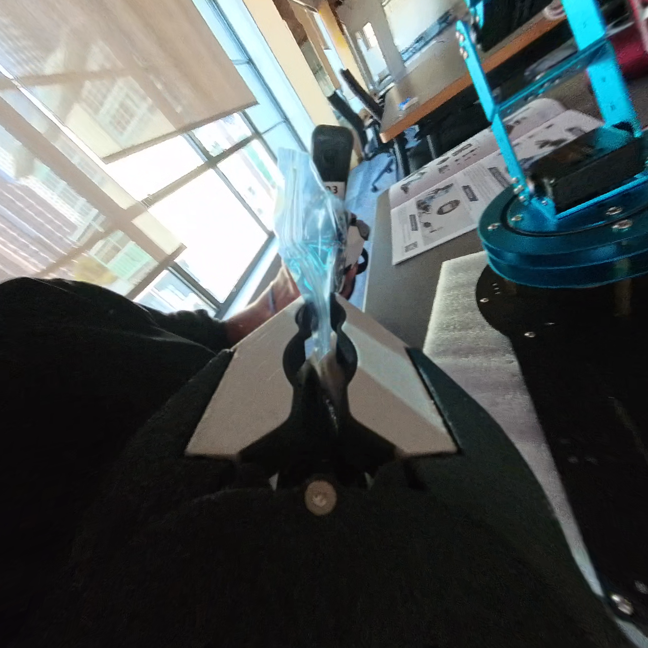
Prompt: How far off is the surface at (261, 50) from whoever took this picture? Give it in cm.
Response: approximately 368.6 cm

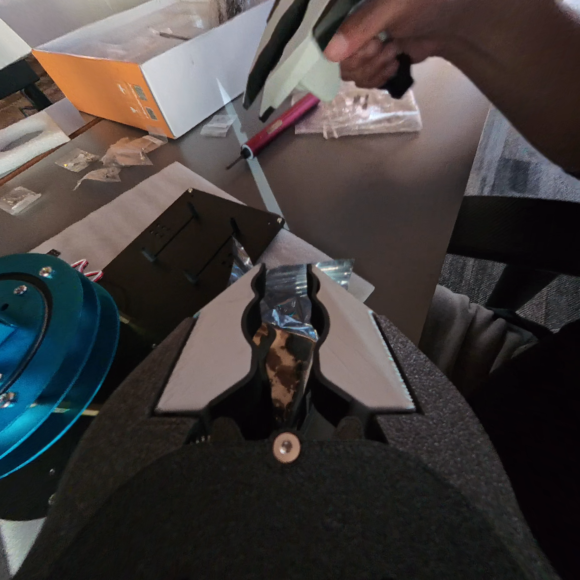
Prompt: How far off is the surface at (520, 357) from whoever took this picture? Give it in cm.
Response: approximately 23.3 cm

